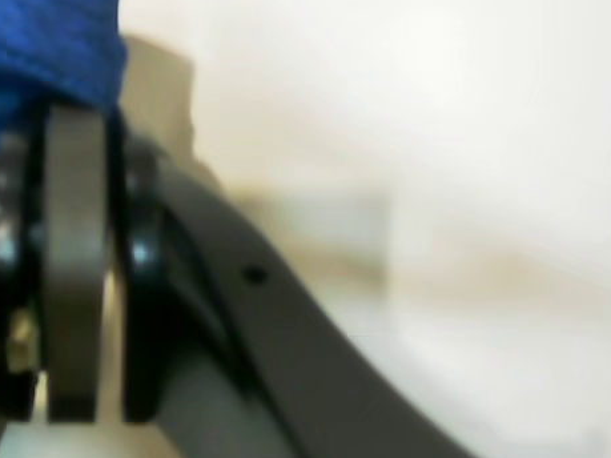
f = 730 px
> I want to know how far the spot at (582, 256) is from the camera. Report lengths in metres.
0.211
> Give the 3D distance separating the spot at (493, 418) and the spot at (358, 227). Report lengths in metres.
0.065
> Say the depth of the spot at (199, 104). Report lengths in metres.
0.182
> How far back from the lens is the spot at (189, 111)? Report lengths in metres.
0.182
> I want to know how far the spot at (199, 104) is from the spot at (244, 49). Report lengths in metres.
0.017
